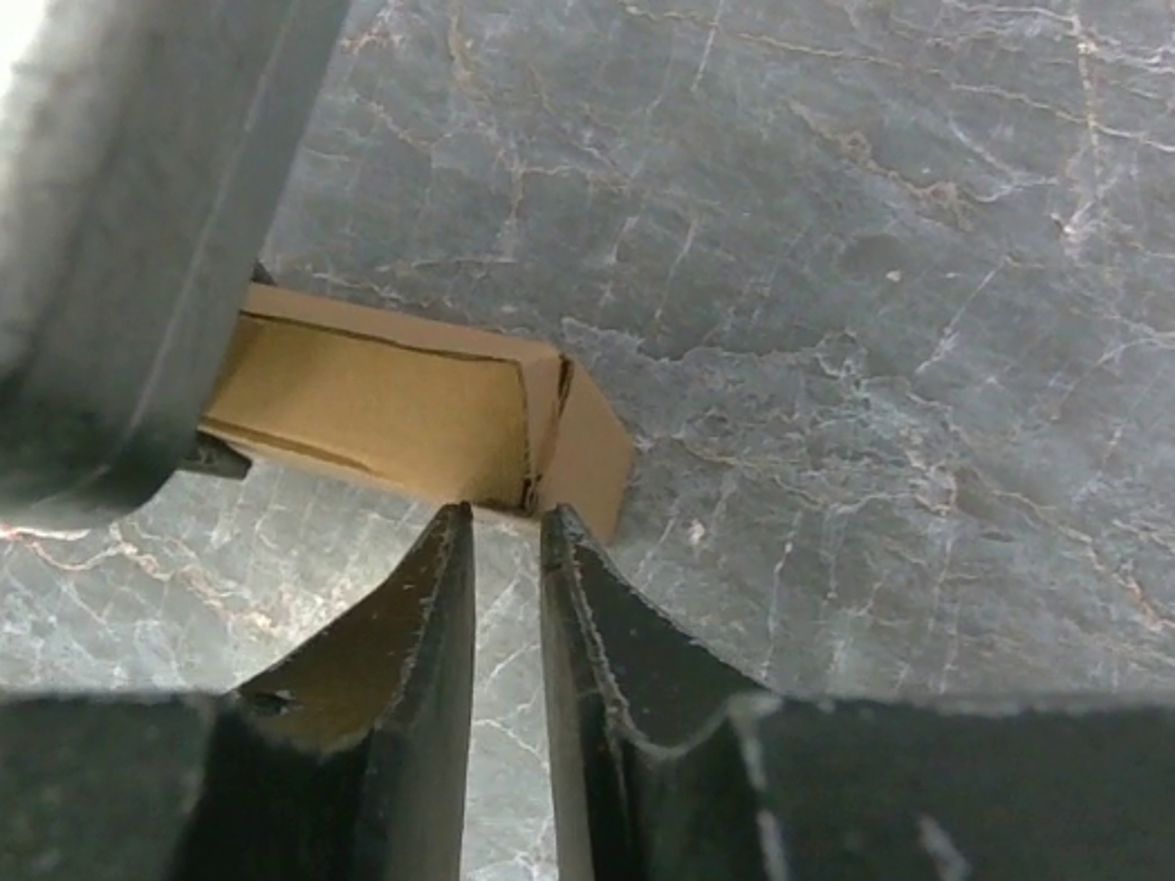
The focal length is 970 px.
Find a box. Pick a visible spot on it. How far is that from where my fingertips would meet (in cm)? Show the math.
Where the fingertips would meet: at (505, 525), depth ≈ 15.0 cm
Box: at (438, 411), depth ≈ 15.0 cm
Ahead = object depth - fingertip depth = 15.0 - 15.0 = 0.0 cm
Right of the fingertips ≈ -1.0 cm
Down from the fingertips ≈ -1.7 cm
Total distance = √(ahead² + right² + down²) = √(0.0² + (-1.0)² + (-1.7)²) = 2.0 cm
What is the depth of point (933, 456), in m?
0.21
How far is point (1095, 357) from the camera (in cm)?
20.8
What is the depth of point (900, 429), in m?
0.21
